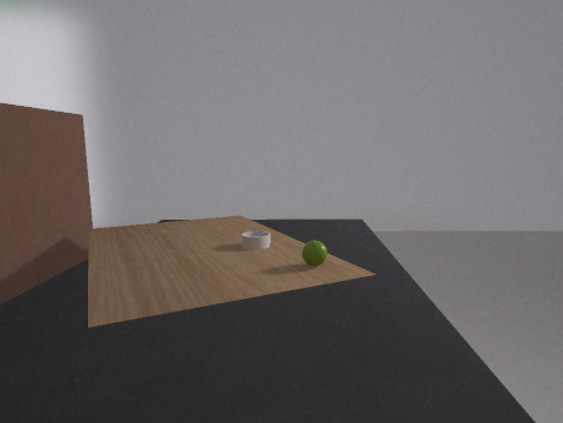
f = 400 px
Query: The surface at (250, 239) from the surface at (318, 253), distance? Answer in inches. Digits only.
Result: 7.1
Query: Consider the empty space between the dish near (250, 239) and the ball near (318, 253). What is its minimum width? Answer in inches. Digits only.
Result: 4.9
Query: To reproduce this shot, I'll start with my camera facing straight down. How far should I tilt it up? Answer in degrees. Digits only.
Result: 81
